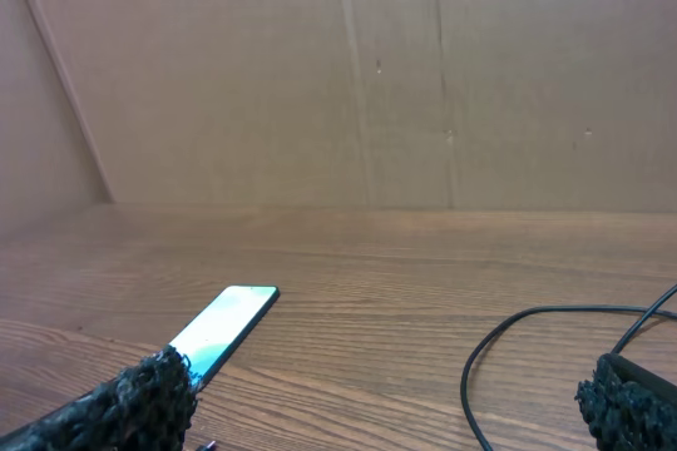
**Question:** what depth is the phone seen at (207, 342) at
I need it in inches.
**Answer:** 16.1

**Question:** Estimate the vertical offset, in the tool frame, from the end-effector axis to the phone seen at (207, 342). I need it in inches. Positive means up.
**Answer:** -8.2

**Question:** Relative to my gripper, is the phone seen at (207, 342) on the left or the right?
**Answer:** left

